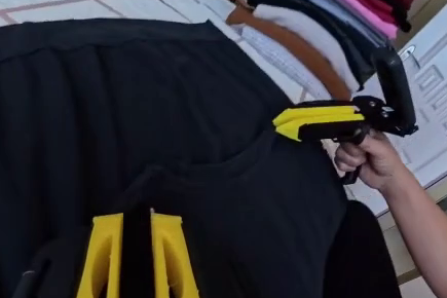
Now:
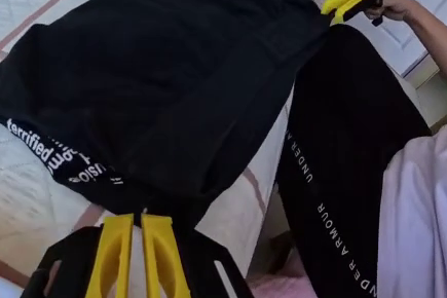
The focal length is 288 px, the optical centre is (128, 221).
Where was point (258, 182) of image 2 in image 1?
out of view
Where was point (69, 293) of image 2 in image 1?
on the gripper
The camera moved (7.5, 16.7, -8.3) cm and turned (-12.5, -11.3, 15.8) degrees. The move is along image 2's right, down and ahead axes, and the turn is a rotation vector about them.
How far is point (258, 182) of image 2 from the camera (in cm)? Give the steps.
Same point in image 1: out of view, so can't triangulate
Depth by eye ≈ 28.1 cm
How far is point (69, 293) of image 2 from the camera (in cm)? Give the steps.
Same point in image 1: it moves with the camera, so can't triangulate
Depth by eye ≈ 8.6 cm
